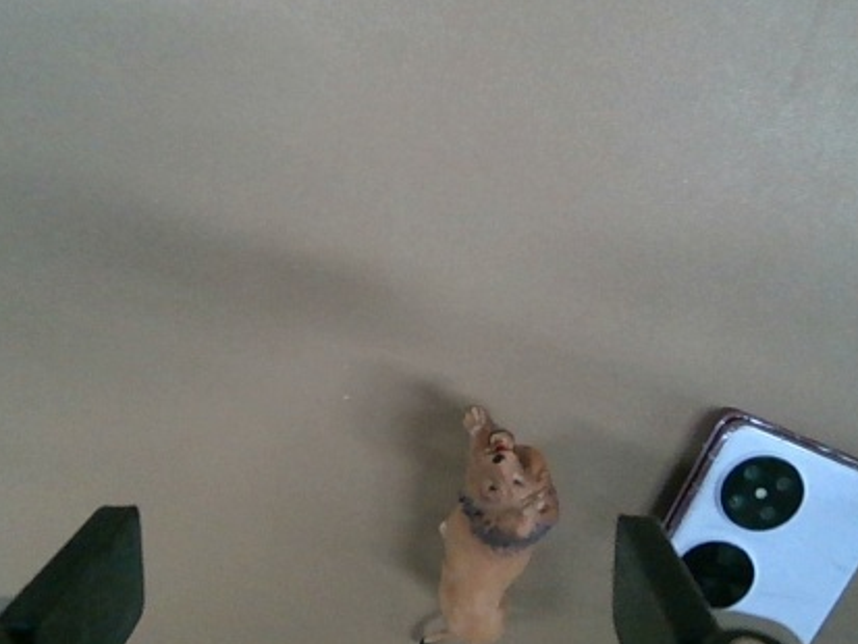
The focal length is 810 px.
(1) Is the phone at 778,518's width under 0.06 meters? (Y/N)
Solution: N
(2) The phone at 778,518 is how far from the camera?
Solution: 30.8 centimeters
